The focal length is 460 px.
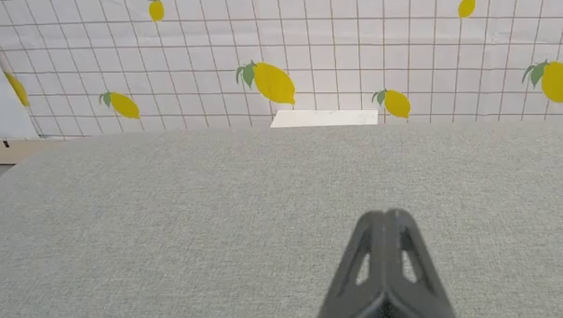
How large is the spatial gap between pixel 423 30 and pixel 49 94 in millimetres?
837

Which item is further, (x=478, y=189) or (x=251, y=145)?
(x=251, y=145)

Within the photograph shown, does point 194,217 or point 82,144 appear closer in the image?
point 194,217

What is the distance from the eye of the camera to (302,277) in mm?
286

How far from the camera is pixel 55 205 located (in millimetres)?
418

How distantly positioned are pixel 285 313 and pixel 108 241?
15.7cm

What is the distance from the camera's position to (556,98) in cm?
88.0

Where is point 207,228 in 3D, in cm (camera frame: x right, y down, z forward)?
(-5.3, 5.1, 34.6)

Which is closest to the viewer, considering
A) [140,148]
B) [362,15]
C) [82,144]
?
[140,148]

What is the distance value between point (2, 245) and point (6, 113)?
3.051 feet

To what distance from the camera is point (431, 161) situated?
0.374 m

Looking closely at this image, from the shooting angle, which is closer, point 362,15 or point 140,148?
point 140,148

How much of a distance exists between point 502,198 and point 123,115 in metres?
0.969

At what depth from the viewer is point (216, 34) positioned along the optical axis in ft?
3.193

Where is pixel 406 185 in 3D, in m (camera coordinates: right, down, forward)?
(0.098, 0.020, 0.348)

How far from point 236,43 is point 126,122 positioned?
0.340 metres

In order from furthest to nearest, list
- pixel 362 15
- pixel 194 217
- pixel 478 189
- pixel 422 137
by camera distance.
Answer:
pixel 362 15, pixel 422 137, pixel 194 217, pixel 478 189

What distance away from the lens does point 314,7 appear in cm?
89.9

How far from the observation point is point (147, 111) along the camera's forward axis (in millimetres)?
1108

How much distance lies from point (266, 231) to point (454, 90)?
0.727 m

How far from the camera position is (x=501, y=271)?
0.257 m

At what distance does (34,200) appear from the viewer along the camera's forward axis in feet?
1.417

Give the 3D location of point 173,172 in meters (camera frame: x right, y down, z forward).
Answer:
(-0.093, 0.013, 0.428)
